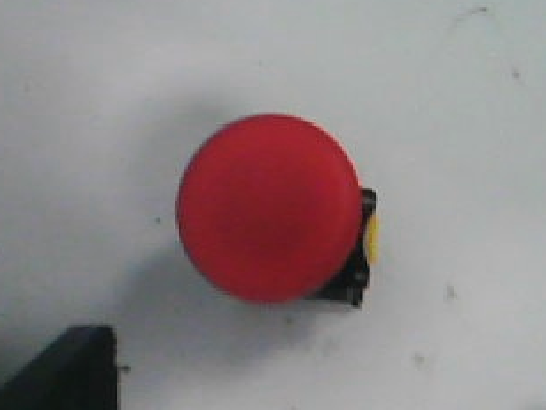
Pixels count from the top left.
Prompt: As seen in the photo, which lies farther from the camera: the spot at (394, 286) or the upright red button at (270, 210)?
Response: the spot at (394, 286)

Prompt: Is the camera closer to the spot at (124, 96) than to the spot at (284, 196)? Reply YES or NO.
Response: NO

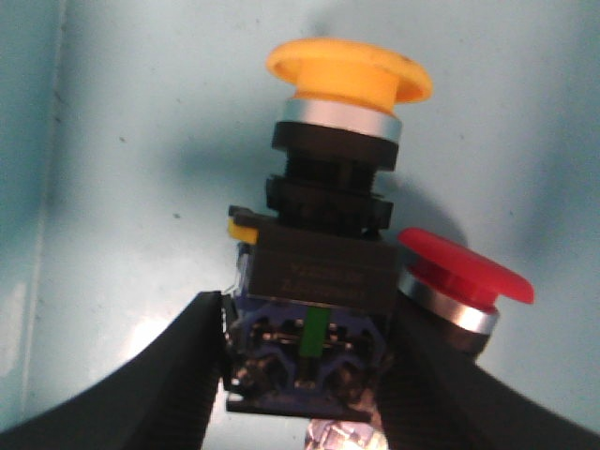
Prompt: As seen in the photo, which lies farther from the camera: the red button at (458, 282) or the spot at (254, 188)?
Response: the spot at (254, 188)

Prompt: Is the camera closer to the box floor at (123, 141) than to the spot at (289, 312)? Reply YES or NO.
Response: NO

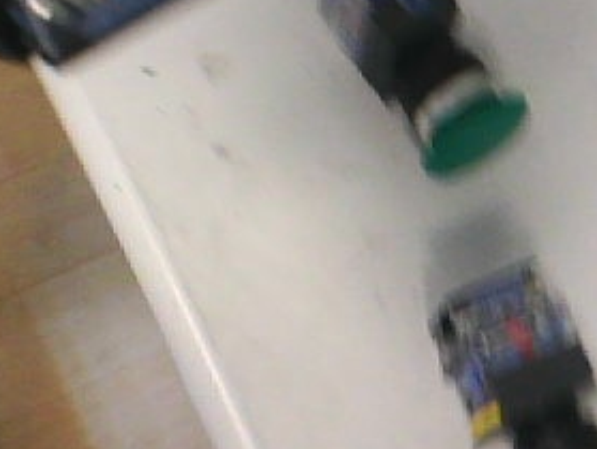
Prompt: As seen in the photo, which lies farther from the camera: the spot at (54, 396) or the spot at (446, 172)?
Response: the spot at (54, 396)

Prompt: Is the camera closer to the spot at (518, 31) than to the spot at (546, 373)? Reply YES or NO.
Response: NO

